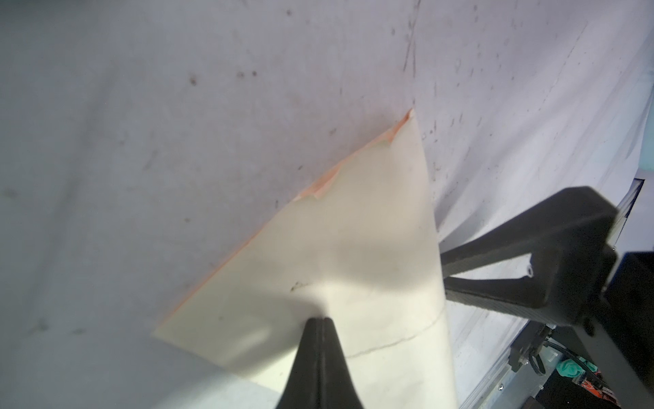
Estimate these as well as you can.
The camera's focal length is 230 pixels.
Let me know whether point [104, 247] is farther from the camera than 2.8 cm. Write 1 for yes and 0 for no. 1
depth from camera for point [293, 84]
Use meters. Somewhere near 0.062 m.
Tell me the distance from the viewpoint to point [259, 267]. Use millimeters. It's roughly 75 mm from the lens.
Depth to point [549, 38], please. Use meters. Around 0.118 m.
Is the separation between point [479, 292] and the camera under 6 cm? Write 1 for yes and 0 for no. 0
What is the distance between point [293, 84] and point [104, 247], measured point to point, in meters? Somewhere around 0.059 m.
